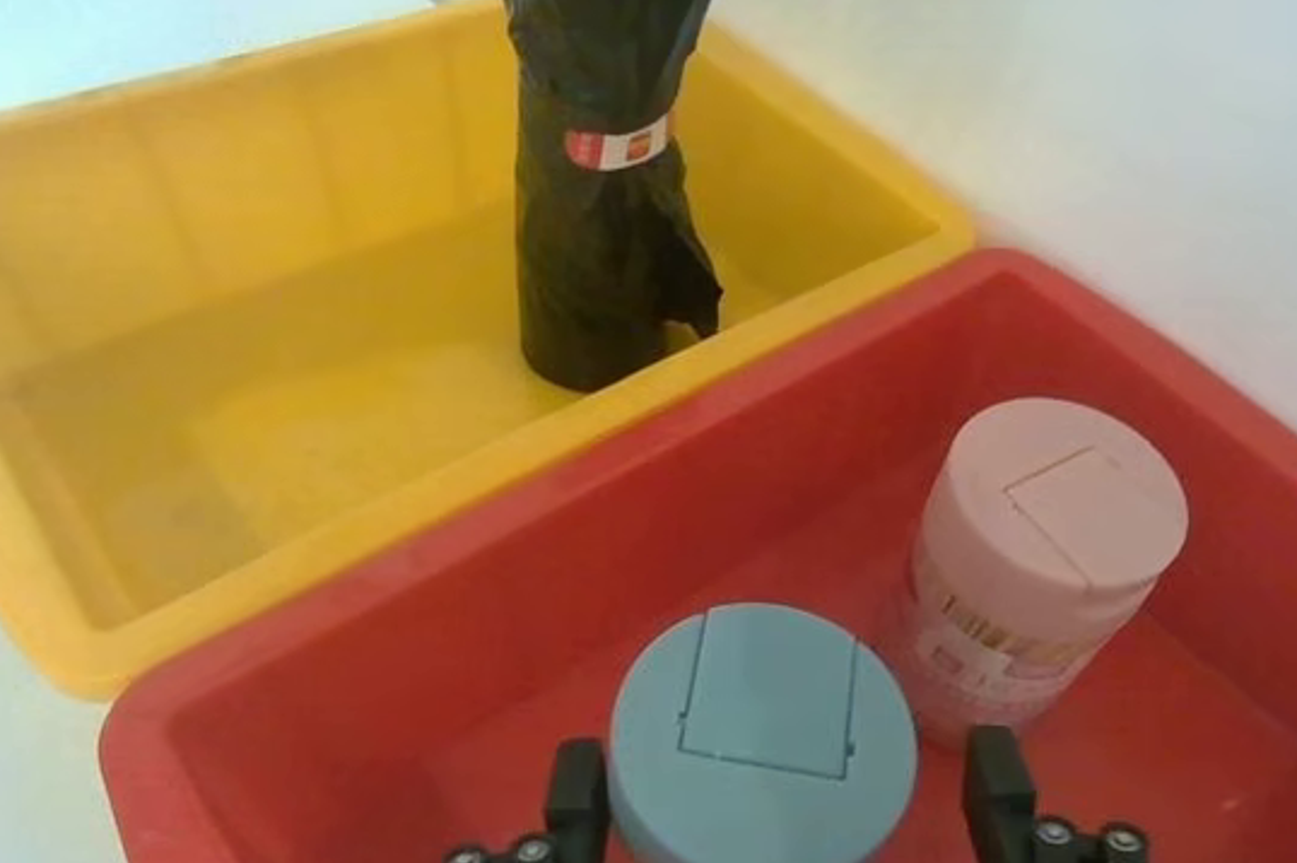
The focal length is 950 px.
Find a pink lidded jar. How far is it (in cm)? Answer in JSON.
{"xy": [1045, 560], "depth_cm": 17.8}
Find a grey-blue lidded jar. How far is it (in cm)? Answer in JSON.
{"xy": [758, 765], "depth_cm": 15.3}
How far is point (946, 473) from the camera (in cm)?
18.9
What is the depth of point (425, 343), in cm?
30.0
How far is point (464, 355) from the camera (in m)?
0.30
